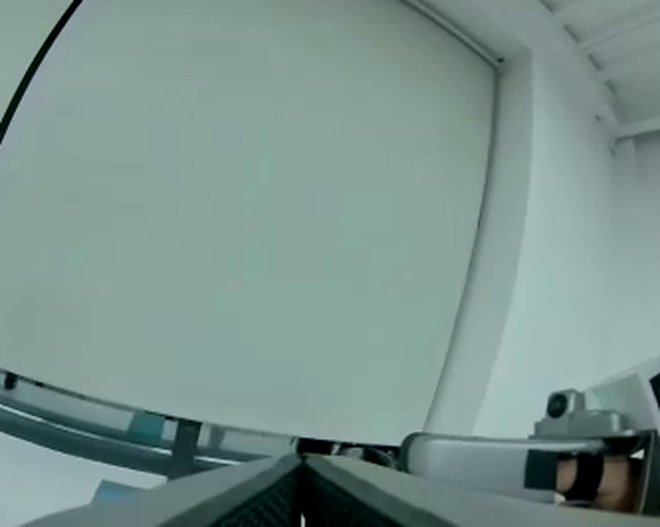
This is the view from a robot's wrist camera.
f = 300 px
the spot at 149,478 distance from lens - 73 centimeters
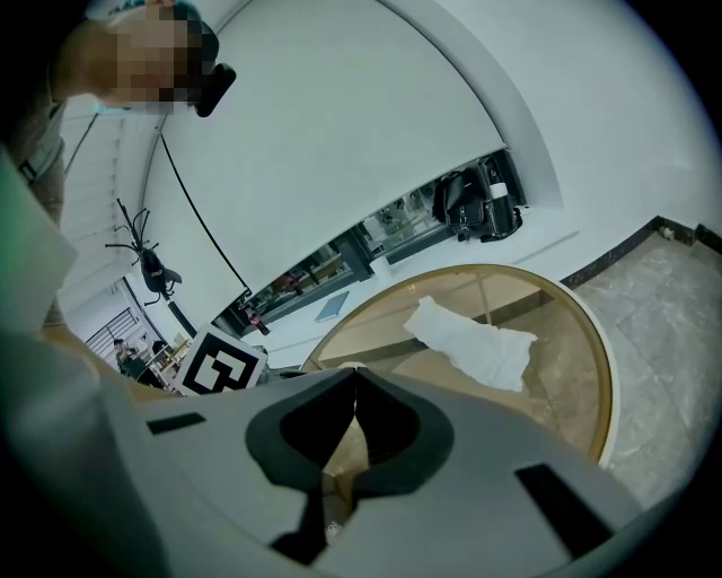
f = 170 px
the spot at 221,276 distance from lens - 118 centimeters
